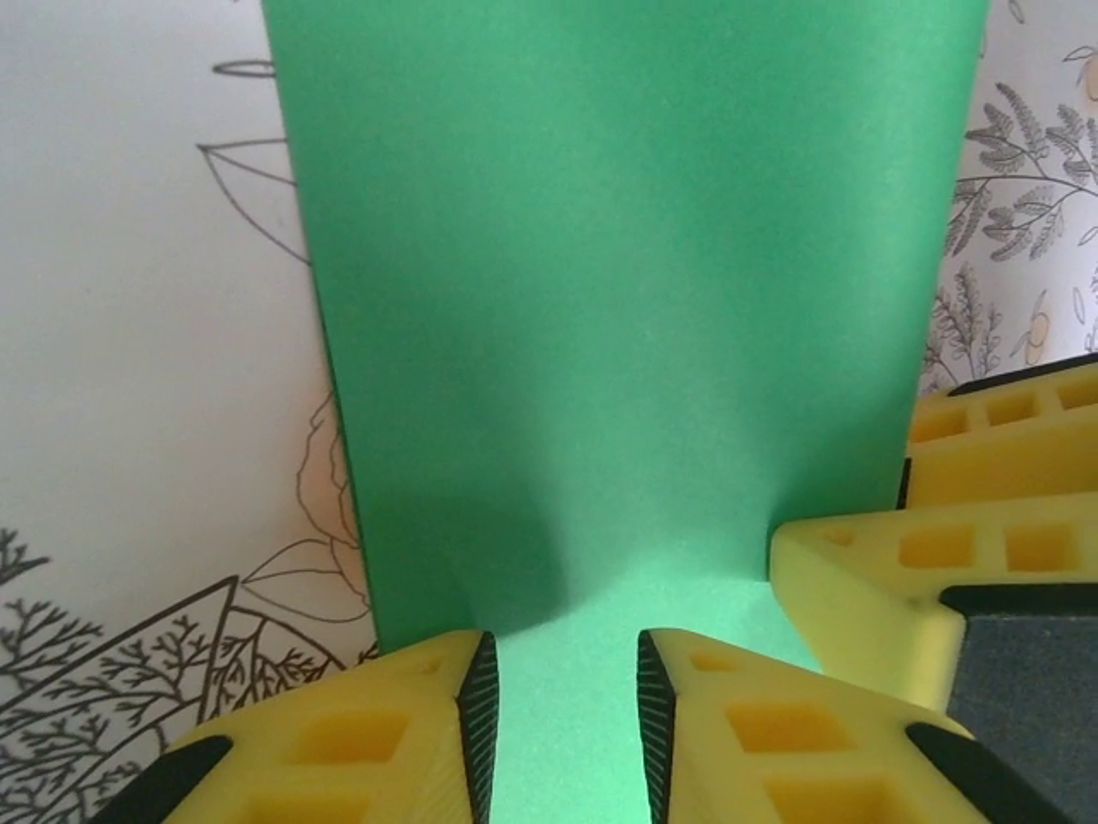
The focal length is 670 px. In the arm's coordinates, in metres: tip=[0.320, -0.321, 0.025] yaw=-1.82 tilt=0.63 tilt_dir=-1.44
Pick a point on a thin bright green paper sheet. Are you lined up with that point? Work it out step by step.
Thin bright green paper sheet: pixel (627, 236)
Going straight down, the gripper lands at: (537, 632)
Offset right in the image ≈ 0.012 m
Offset up in the image ≈ 0.057 m
Image right, in the arm's axes = (cos(yaw), sin(yaw)) = (cos(-1.82), sin(-1.82)) = (-0.247, -0.969)
Image up, in the arm's axes = (-sin(yaw), cos(yaw)) = (0.969, -0.247)
Move = offset right × image right + offset up × image up = 0.012 × (-0.247, -0.969) + 0.057 × (0.969, -0.247) = (0.052, -0.026) m
New position = tip + move = (0.320, -0.321) + (0.052, -0.026) = (0.372, -0.347) m
Length of the move = √(0.052² + (-0.026)²) = 0.058 m
Lined up (within 0.02 m)? 0.058 ≥ 0.02, so no
